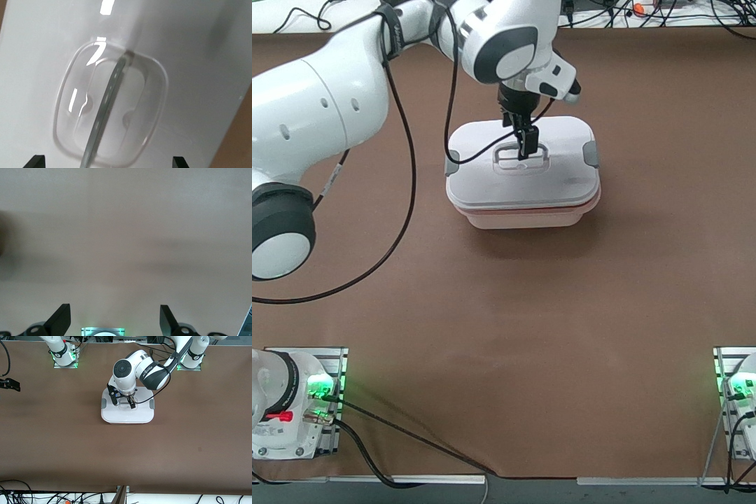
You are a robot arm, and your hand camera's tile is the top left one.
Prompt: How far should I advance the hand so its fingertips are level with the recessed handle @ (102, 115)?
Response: 8.3 cm forward.

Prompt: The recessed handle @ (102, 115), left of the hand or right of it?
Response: Left!

